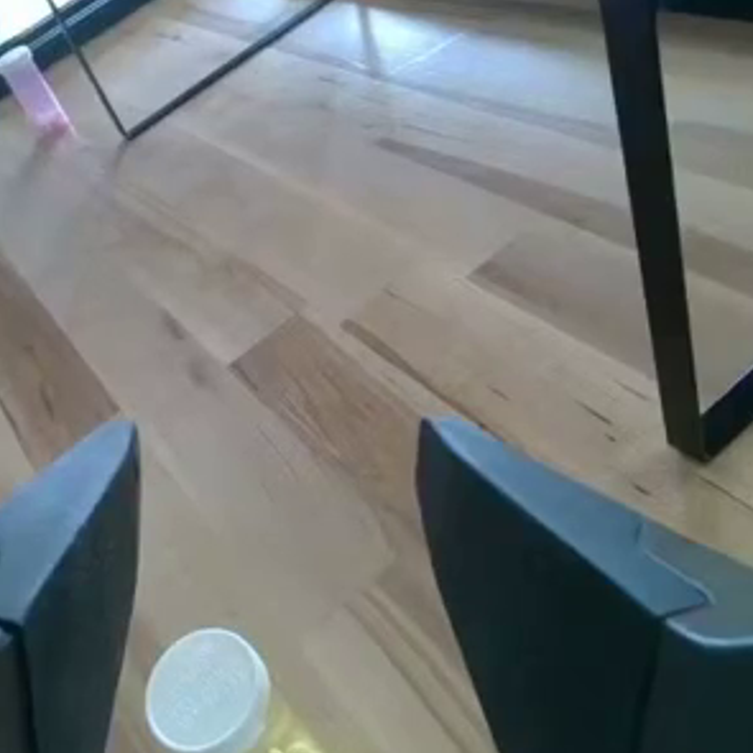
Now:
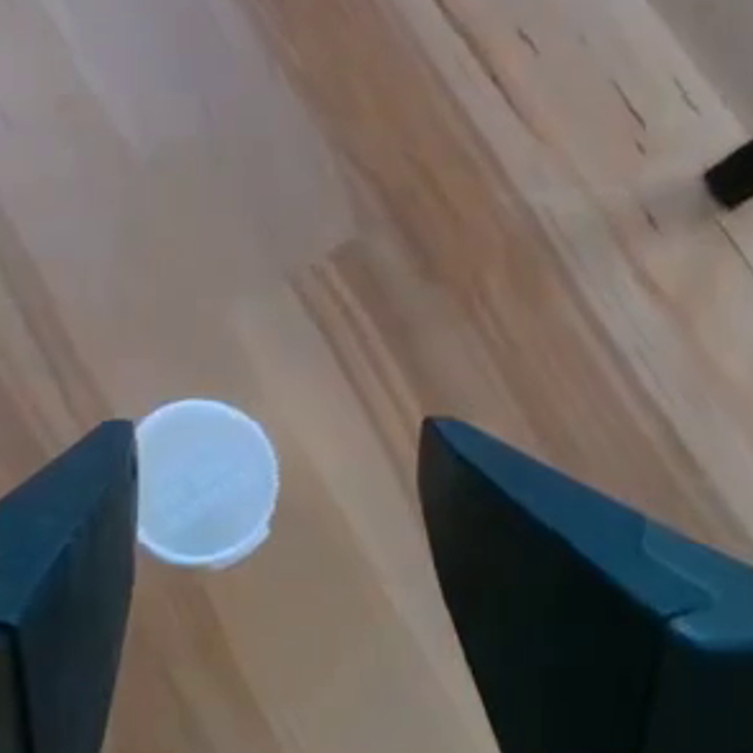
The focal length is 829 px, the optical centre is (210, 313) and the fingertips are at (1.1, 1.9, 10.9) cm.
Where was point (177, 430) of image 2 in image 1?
[186, 654]
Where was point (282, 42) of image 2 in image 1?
[322, 443]
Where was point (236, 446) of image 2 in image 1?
[226, 656]
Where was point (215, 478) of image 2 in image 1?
[212, 683]
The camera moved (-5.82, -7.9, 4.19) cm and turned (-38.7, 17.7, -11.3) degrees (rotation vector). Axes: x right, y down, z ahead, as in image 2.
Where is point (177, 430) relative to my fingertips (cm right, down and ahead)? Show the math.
In image 1: (186, 654)
Lens distortion: small
Without the rotation = (186, 654) rotated by (38.7, -17.7, 11.3) degrees = (-96, 32)
Disparity in y = 32 − 430 = -398 px
Pixels from centre = 32 − 313 = -281 px
Depth = (focal length × move down − pixels from centre × move ahead) ÷ disparity = (829 × (-7.9) − (-281) × 4.19) ÷ (-398) = (-6549.1 − (-1177.39)) ÷ (-398) = -5371.71 ÷ (-398) = 13.5 cm
Right of the camera = (x − centre x) × depth ÷ focal length = (177 − 210) × 13.5 ÷ 829 = -0.5 cm
Down from the camera = (y − centre y) × depth ÷ focal length = (430 − 313) × 13.5 ÷ 829 = 1.9 cm
From the fingertips = (right, down, depth) − fingertips = (-0.5, 1.9, 13.5) − (1.1, 1.9, 10.9) = (-1.6, 0.0, 2.6) cm
Between the fingers? no
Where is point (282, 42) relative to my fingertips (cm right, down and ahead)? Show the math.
In image 1: (322, 443)
Lens distortion: small
Without the rotation = (322, 443) rotated by (38.7, -17.7, 11.3) degrees = (84, -170)
Disparity in y = -170 − 42 = -212 px
Pixels from centre = -170 − 313 = -483 px
Depth = (focal length × move down − pixels from centre × move ahead) ÷ disparity = (829 × (-7.9) − (-483) × 4.19) ÷ (-212) = (-6549.1 − (-2023.77)) ÷ (-212) = -4525.33 ÷ (-212) = 21.3 cm
Right of the camera = (x − centre x) × depth ÷ focal length = (282 − 210) × 21.3 ÷ 829 = 1.8 cm
Down from the camera = (y − centre y) × depth ÷ focal length = (42 − 313) × 21.3 ÷ 829 = -7.0 cm
From the fingertips = (right, down, depth) − fingertips = (1.8, -7.0, 21.3) − (1.1, 1.9, 10.9) = (0.7, -8.9, 10.4) cm
Between the fingers? no
